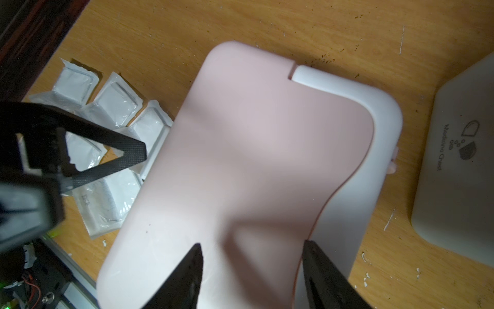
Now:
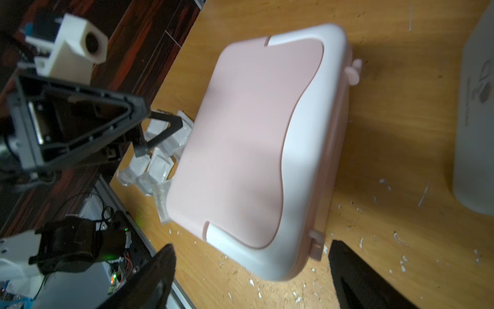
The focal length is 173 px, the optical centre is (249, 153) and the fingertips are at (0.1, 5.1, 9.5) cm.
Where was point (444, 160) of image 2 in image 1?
[409, 191]
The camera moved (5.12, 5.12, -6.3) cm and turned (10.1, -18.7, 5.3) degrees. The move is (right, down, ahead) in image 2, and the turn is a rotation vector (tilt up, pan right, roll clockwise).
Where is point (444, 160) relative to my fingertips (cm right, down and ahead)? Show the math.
Match in image 1: (409, 191)
Lens distortion: small
Corrected for the turn = (409, 191) rotated by (-10.1, 18.7, -5.3) degrees = (596, 228)
Parallax in x = 596 − 444 = 152 px
Pixels from centre = 596 − 249 = 347 px
Depth = (focal length × move right − pixels from centre × move ahead) / parallax = (173 × 5.12 − 347 × (-6.3)) / 152 = (885.76 − (-2186.1)) / 152 = 3071.86 / 152 = 20.2 cm
Right of the camera = (x − centre x) × depth / focal length = (444 − 249) × 20.2 / 173 = 22.8 cm
Down from the camera = (y − centre y) × depth / focal length = (160 − 153) × 20.2 / 173 = 0.8 cm
Offset = (right, down, depth) − fingertips = (22.8, 0.8, 20.2) − (0.1, 5.1, 9.5) = (22.7, -4.3, 10.7) cm
Is that point where the fingertips would close? no
